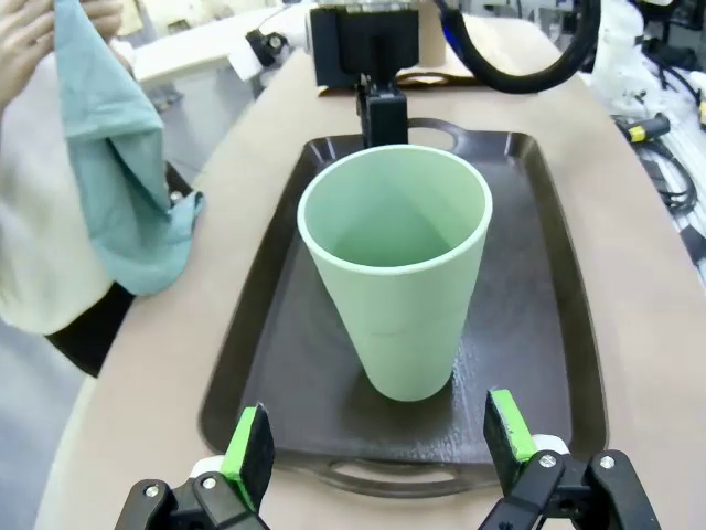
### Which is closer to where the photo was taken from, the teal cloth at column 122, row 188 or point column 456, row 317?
Point column 456, row 317

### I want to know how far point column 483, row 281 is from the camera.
0.337 m

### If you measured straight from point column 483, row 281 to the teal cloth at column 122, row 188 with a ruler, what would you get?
0.352 m

